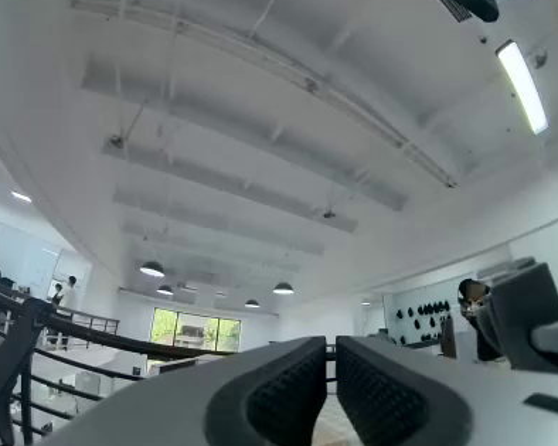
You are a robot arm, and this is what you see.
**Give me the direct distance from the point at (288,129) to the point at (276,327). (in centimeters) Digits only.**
642.2

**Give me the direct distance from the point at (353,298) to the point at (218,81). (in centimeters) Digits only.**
513.3

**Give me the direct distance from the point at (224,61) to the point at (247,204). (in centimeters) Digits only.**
289.4

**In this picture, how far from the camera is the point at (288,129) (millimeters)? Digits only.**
2875

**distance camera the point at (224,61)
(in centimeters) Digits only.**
210.7

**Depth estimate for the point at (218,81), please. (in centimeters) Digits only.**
234.9

